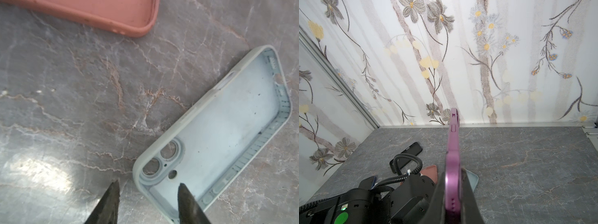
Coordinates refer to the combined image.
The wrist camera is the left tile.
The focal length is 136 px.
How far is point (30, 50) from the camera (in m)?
0.073
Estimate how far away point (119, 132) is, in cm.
9.3
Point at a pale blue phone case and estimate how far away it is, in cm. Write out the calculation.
Position in the image: (221, 125)
Edge pixels: (152, 202), (284, 77)
Span in the image = √((284 − 152)² + (202 − 77)²) = 182 px
Actual span ≈ 16.1 cm
Distance = focal length × actual span ÷ span in the image = 136 × 16.1 ÷ 182 = 12.0 cm
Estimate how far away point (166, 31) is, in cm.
9.3
